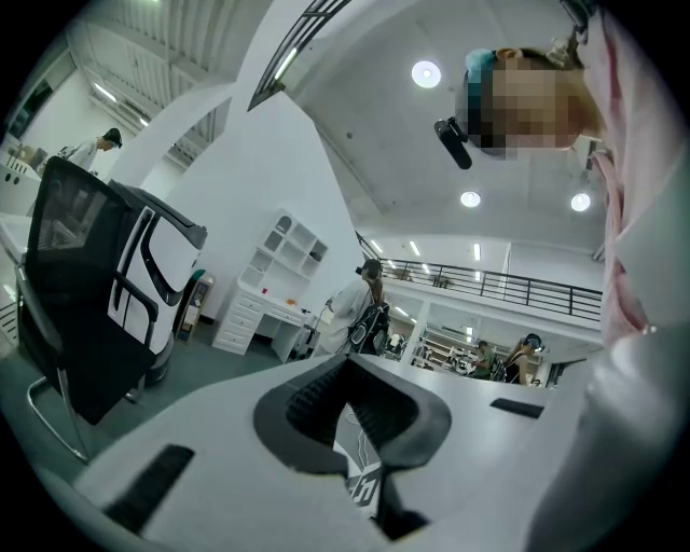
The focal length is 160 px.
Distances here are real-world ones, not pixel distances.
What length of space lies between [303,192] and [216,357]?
2.494 m

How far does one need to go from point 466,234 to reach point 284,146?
19.376 feet

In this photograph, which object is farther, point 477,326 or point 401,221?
point 401,221

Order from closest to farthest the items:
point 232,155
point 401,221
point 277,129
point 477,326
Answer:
point 232,155 → point 277,129 → point 477,326 → point 401,221

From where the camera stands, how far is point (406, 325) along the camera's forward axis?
5428mm

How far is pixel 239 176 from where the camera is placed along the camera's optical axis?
5.737 feet

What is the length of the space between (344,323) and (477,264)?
6.823m

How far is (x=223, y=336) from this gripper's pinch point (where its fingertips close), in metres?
1.980

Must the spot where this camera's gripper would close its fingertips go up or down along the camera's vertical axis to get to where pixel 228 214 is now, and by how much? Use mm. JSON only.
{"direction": "up", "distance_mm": 823}

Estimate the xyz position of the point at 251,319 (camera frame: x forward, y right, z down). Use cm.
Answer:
(164.9, -104.0, 51.8)

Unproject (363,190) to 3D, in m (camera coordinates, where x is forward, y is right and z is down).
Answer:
(5.819, 0.754, -3.218)

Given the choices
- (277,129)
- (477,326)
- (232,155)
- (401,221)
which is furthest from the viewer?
(401,221)

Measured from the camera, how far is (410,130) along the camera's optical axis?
11.156 ft

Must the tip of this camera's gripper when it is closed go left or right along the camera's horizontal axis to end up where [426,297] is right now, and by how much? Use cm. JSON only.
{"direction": "right", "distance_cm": 240.0}

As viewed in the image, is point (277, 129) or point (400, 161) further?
point (400, 161)

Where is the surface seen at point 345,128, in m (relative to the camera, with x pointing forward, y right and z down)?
(4.142, 0.042, -4.611)

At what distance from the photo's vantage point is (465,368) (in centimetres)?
318.0

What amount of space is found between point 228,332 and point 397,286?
4.723m

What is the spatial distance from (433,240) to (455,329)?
340.1 centimetres

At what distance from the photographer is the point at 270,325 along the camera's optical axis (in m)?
2.378

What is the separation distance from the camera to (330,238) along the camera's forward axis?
2.871m

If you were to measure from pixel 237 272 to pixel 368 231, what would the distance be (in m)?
6.204

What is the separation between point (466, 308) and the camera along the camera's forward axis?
362.7 centimetres

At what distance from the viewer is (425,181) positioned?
179.90 inches

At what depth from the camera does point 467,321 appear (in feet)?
14.501

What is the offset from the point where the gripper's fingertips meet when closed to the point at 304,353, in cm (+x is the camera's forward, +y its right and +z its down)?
(234.5, -65.4, 124.3)
